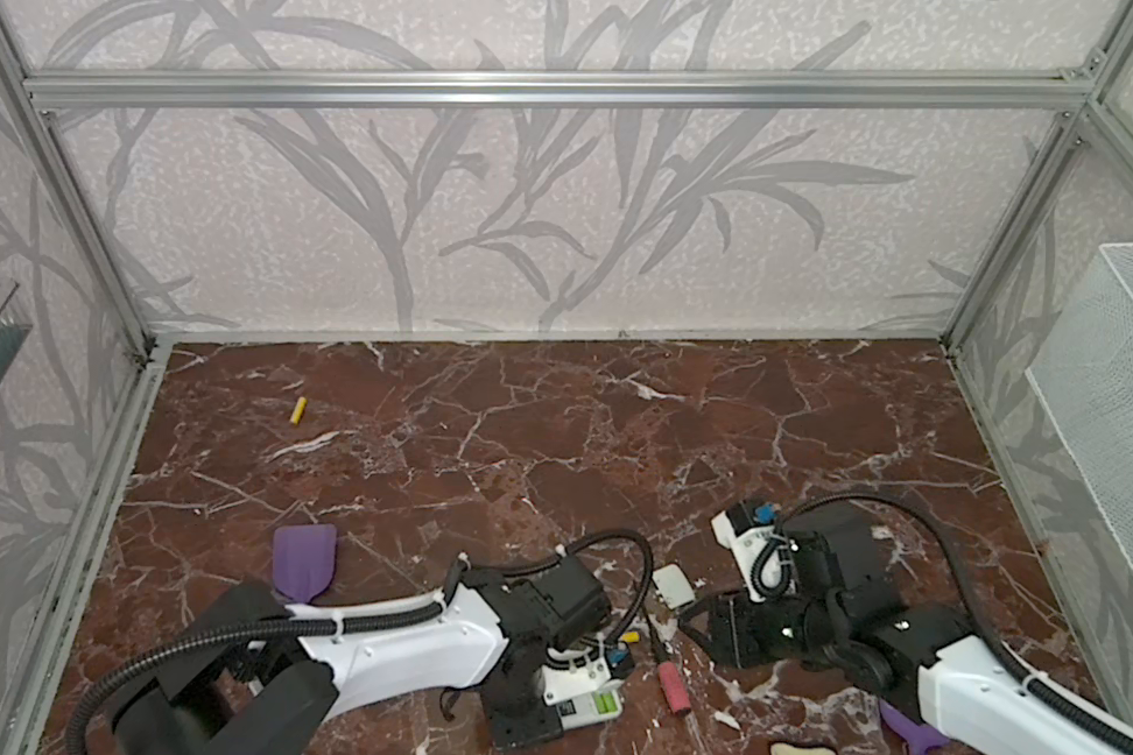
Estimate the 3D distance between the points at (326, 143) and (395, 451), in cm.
39.4
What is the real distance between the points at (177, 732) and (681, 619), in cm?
50.4
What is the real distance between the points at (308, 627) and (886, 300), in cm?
104.2
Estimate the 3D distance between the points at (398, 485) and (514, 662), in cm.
47.0
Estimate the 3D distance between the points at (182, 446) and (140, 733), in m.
0.685
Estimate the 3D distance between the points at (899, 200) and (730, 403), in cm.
34.1
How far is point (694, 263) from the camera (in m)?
1.203
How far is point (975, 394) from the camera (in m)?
1.241
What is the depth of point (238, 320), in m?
1.273
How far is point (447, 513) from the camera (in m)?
1.066
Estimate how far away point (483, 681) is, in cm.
64.1
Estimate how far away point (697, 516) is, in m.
1.055
